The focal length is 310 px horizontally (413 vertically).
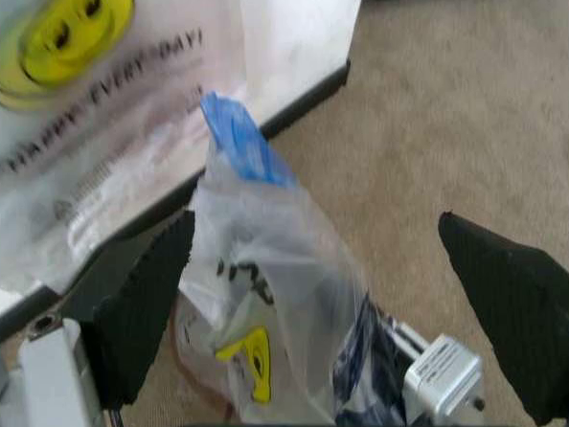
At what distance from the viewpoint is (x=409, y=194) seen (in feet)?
2.263

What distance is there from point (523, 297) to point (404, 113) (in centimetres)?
75.9

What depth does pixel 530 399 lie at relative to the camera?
0.267 ft

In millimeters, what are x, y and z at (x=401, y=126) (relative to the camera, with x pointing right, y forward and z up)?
(289, 757, 159)

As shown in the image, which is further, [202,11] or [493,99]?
[493,99]

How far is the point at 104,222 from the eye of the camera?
385mm

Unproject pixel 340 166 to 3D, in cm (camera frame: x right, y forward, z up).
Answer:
(12.8, 70.3, 8.0)

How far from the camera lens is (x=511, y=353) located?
87 mm

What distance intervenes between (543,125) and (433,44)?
0.323 metres

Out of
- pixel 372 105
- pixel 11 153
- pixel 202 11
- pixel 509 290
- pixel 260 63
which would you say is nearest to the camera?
pixel 509 290

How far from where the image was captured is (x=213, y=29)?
14.27 inches

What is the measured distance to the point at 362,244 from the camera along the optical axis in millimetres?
638

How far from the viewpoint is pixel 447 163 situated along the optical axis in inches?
28.63

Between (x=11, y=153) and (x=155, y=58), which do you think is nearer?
(x=11, y=153)

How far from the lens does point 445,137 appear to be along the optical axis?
756 millimetres

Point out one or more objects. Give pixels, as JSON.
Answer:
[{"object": "garbage bag", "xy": [272, 305]}]

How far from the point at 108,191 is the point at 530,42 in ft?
3.696

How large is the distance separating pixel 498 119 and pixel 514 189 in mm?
158
